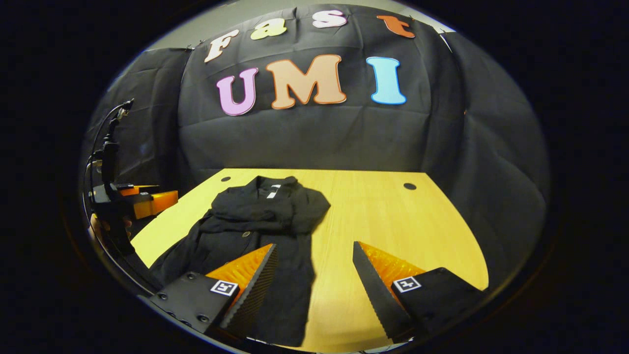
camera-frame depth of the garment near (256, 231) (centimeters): 38.1
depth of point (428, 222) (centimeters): 36.9
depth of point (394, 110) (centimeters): 58.8
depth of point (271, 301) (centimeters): 21.9
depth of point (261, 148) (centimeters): 81.6
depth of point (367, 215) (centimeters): 43.7
